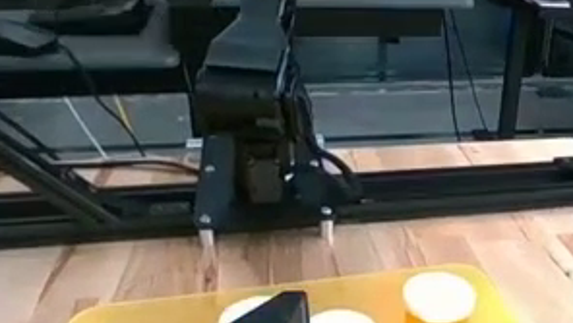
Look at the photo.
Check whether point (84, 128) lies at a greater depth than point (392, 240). yes
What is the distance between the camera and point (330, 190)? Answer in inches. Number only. 23.2
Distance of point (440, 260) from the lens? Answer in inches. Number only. 20.4
